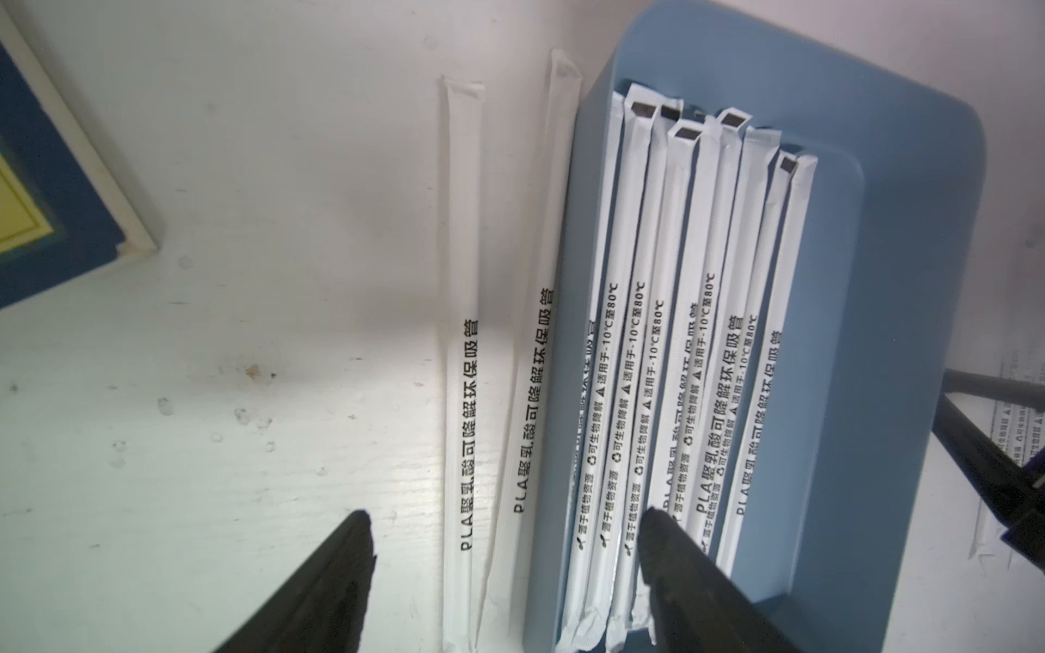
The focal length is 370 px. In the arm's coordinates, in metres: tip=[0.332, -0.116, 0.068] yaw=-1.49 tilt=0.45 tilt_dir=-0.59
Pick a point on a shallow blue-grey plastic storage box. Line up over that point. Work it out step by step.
Shallow blue-grey plastic storage box: pixel (894, 139)
Where the gripper would land: (475, 435)
Offset right in the image ≈ 0.195 m
Offset up in the image ≈ 0.122 m
Image right, in the arm's axes = (cos(yaw), sin(yaw)) = (cos(-1.49), sin(-1.49)) = (0.081, -0.997)
Image up, in the arm's axes = (-sin(yaw), cos(yaw)) = (0.997, 0.081)
Move = offset right × image right + offset up × image up = 0.195 × (0.081, -0.997) + 0.122 × (0.997, 0.081) = (0.137, -0.185) m
New position = tip + move = (0.332, -0.116) + (0.137, -0.185) = (0.469, -0.301) m
Distance to move = √(0.137² + (-0.185)²) = 0.230 m
Lined up already (within 0.02 m)? 0.230 ≥ 0.02, so no
